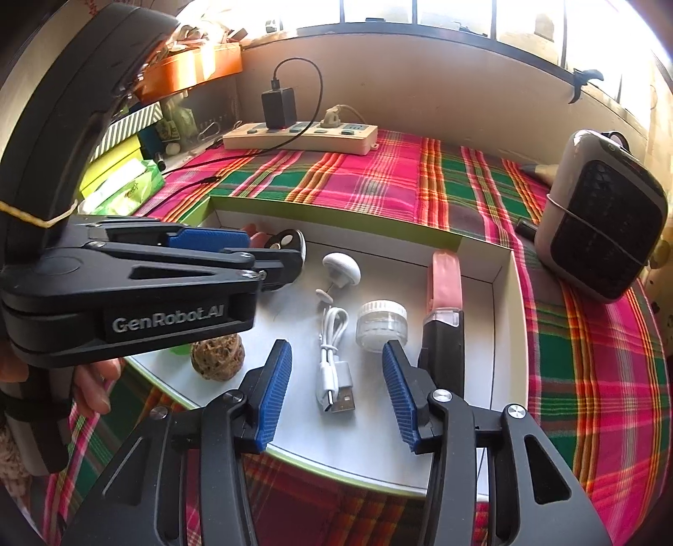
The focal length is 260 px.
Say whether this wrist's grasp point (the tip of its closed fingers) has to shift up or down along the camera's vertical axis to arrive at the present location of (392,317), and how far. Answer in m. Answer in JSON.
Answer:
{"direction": "up", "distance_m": 0.019}

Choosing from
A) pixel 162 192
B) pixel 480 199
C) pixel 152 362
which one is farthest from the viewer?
pixel 162 192

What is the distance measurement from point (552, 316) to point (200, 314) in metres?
0.221

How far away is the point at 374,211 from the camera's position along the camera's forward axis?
229mm

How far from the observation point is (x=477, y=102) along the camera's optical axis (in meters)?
0.317

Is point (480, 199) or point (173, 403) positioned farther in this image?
point (480, 199)

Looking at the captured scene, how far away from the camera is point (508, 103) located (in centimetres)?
28.7

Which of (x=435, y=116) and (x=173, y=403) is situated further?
(x=435, y=116)

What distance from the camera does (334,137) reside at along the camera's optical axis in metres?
0.313

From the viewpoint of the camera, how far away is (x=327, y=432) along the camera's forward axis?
0.371ft

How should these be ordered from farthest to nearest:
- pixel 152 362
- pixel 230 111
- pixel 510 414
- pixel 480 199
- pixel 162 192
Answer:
pixel 230 111 → pixel 162 192 → pixel 480 199 → pixel 152 362 → pixel 510 414

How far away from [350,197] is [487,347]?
0.600 feet

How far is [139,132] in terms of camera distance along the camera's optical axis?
33.4cm

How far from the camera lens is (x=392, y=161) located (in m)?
0.308

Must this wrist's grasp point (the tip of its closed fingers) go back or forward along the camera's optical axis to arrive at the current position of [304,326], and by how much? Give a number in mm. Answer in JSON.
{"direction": "forward", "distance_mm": 24}

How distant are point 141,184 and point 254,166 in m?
0.166

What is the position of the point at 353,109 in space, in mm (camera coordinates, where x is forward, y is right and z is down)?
(369, 32, -292)

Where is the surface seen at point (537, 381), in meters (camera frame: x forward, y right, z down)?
(0.117, 0.129, 0.063)

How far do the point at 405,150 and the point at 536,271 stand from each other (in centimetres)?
25.6

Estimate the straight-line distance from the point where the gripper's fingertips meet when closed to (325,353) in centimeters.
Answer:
0.8

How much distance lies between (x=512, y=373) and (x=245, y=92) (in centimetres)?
65.7

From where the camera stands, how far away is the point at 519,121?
29.9 cm

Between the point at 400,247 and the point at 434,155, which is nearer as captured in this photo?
the point at 400,247

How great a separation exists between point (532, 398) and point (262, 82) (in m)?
0.658

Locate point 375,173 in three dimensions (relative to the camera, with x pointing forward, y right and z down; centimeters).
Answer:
(28.1, 4.8, -12.7)

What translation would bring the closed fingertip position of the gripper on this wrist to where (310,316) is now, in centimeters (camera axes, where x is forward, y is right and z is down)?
(2.9, -1.6, -1.5)

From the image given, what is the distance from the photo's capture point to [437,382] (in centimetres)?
10.2
